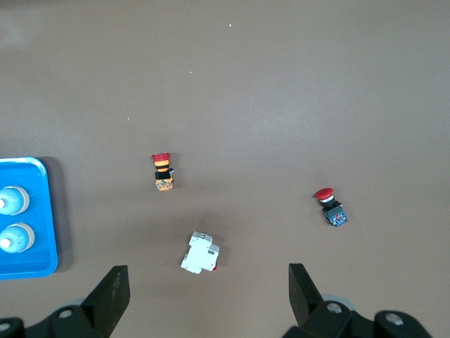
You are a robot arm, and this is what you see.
Say whether the white circuit breaker at pixel (x=202, y=256) is less than 10 in from the pincer tips.

nope

